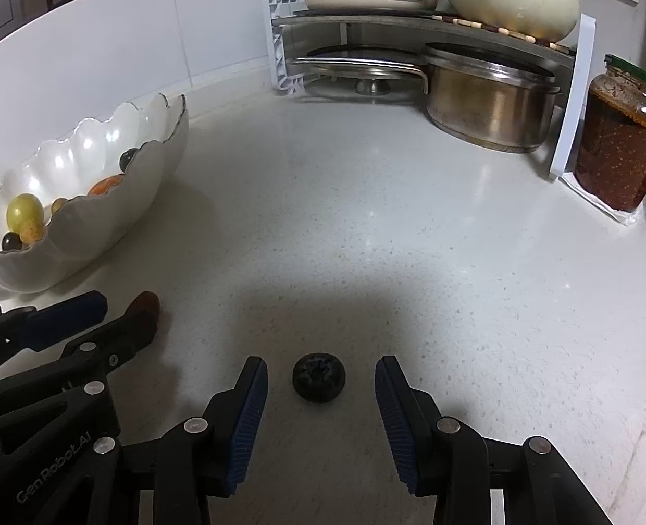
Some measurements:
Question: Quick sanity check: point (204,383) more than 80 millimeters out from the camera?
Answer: yes

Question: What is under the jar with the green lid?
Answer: A white napkin or piece of paper is under the jar.

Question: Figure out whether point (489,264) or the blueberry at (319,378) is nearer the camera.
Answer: the blueberry at (319,378)

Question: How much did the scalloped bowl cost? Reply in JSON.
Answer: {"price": null, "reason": "The photo doesn't show what the bowl cost."}

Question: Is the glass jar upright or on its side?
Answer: The glass jar is standing upright.

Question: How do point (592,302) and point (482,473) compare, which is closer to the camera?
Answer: point (482,473)

